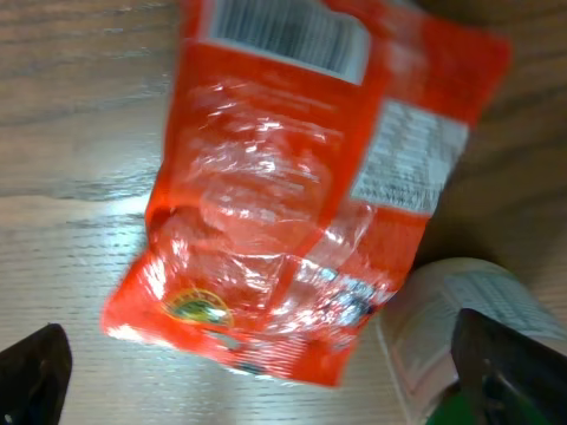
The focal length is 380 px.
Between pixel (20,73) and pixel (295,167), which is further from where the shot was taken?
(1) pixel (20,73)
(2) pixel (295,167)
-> (1) pixel (20,73)
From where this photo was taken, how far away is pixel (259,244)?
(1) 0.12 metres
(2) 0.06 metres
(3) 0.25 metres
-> (1) 0.12 metres
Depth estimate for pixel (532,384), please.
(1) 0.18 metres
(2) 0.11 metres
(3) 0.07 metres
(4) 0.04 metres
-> (3) 0.07 metres
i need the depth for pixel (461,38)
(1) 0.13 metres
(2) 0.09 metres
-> (1) 0.13 metres
